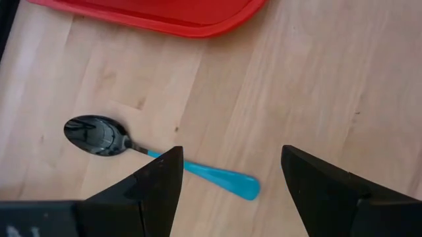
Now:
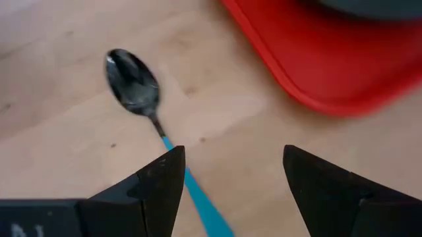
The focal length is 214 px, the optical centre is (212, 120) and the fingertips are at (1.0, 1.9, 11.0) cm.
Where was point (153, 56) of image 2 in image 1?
[99, 104]
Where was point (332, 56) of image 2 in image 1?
out of view
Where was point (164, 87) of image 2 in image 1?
[123, 118]
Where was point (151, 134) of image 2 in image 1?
[140, 157]
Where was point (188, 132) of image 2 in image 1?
[163, 133]
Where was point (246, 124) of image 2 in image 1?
[197, 89]
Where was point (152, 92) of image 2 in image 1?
[115, 129]
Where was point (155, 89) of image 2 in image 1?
[116, 126]
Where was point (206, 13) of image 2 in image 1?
[105, 40]
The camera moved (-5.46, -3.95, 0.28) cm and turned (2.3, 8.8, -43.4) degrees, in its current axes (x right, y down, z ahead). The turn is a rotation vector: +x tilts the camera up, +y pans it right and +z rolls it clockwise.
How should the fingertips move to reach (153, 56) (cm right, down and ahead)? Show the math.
In image 1: (99, 104)
Lens distortion: small
Corrected for the turn = (99, 104) rotated by (-2.3, -8.8, 43.4) degrees = (101, 20)
Disparity in x = 101 - 153 = -52 px
Pixels from centre = 101 - 212 = -111 px
Depth = (focal length * move right - pixels from centre * move ahead) / disparity = (214 * (-5.46) - (-111) * 0.28) / (-52) = (-1168.44 - (-31.08)) / (-52) = -1137.36 / (-52) = 21.9 cm
Right of the camera = (x - centre x) * depth / focal length = (153 - 212) * 21.9 / 214 = -6.0 cm
Down from the camera = (y - centre y) * depth / focal length = (56 - 120) * 21.9 / 214 = -6.5 cm
Offset = (right, down, depth) - fingertips = (-6.0, -6.5, 21.9) - (1.0, 1.9, 11.0) = (-7.0, -8.4, 10.9) cm
Would the fingertips close on that exact spot? no
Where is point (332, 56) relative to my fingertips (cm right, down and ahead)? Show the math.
In image 1: out of view, so can't triangulate
Depth by eye ~ 21.6 cm
Right of the camera = (x - centre x) * depth / focal length = (332 - 212) * 21.6 / 214 = 12.1 cm
Down from the camera = (y - centre y) * depth / focal length = (56 - 120) * 21.6 / 214 = -6.5 cm
Offset = (right, down, depth) - fingertips = (12.1, -6.5, 21.6) - (1.0, 1.9, 11.0) = (11.1, -8.4, 10.6) cm
Would the fingertips close on that exact spot? no
